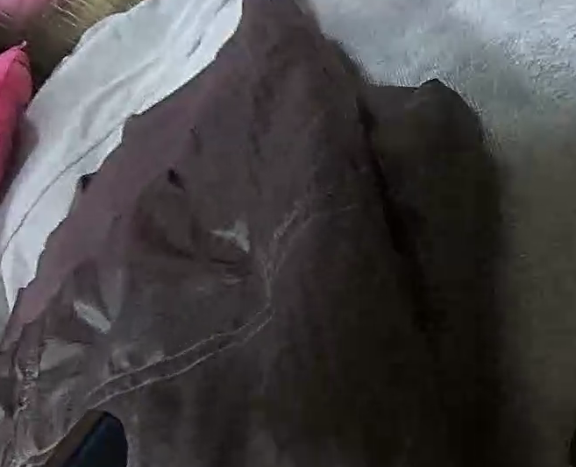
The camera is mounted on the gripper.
Estimate how far from the lens the point at (44, 11) is. Tell me briefly.
Somewhere near 82.1 cm.

Estimate how far from the lens the point at (480, 432) is. Tell me briefly.
Somewhere near 12.7 cm.

Estimate how far from the lens the point at (374, 206) is. Tell me briefly.
Somewhere near 14.4 cm.

Estimate how far from the lens the point at (145, 83) is. Tell me briefly.
Somewhere near 44.1 cm.

